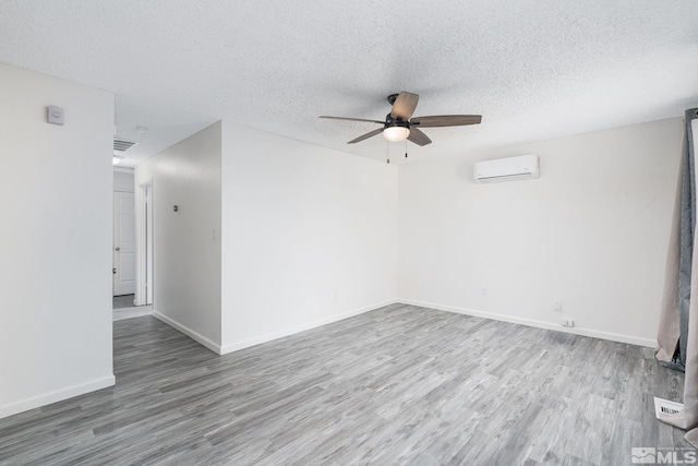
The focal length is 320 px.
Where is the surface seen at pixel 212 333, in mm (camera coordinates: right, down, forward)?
(-1550, 1136, 3607)

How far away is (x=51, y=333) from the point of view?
2488 millimetres

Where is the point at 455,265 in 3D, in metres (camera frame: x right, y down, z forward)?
(1.73, 0.53, 5.17)

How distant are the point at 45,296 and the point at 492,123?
449cm

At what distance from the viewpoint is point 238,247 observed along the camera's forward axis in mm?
3604

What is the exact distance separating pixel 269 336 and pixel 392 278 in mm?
2655

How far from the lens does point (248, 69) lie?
94.7 inches

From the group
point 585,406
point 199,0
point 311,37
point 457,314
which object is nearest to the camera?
point 199,0

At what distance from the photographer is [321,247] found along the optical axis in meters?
4.57

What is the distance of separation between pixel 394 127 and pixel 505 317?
3.47 metres

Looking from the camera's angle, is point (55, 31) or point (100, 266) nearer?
point (55, 31)

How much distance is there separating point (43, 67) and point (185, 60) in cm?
110

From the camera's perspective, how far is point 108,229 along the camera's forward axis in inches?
109

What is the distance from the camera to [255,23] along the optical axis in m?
1.87

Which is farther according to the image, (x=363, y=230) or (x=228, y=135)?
(x=363, y=230)

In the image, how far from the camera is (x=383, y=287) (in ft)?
18.5

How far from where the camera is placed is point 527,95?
2.88 meters

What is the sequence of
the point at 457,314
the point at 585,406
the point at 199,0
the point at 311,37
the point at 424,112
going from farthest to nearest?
the point at 457,314 → the point at 424,112 → the point at 585,406 → the point at 311,37 → the point at 199,0

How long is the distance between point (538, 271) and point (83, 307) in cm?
510

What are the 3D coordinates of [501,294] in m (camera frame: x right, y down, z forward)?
(2.24, 0.90, 4.70)

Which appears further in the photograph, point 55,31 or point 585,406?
point 585,406

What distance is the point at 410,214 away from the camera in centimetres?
572

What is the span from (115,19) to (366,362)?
3263mm
